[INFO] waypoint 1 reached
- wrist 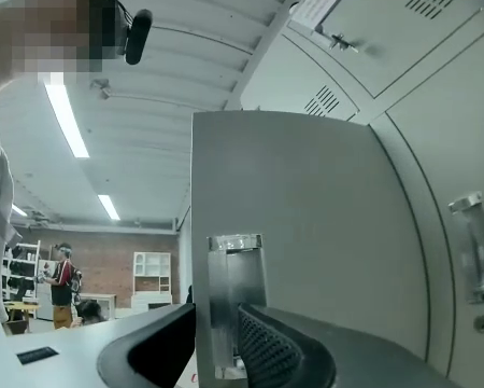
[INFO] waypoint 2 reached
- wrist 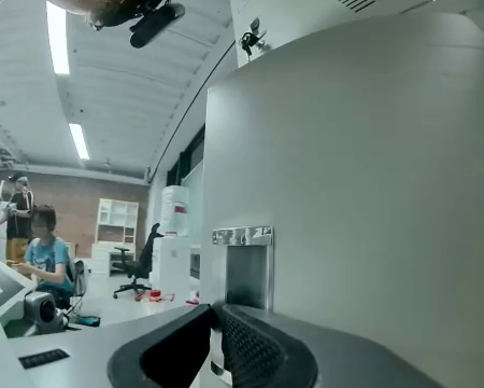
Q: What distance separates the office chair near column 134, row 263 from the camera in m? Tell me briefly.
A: 1.89 m.
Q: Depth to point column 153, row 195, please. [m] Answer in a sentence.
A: It's roughly 3.59 m from the lens.
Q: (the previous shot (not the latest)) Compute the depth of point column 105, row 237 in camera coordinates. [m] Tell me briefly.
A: Estimated at 3.42 m.
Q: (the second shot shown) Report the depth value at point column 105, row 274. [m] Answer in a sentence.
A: It's 2.68 m away.
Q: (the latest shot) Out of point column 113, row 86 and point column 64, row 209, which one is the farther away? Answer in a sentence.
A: My answer is point column 64, row 209.
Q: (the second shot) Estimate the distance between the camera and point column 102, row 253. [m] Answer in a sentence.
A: Point column 102, row 253 sits about 2.78 m away.
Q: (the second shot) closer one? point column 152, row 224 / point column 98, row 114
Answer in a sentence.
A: It looks like point column 98, row 114 is nearer.
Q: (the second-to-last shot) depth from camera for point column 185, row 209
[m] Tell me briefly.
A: Close to 3.59 m.
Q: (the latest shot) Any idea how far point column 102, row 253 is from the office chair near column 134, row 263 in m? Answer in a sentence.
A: That's roughly 1.95 m.
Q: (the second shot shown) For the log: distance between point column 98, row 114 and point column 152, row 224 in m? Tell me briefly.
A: Around 2.48 m.
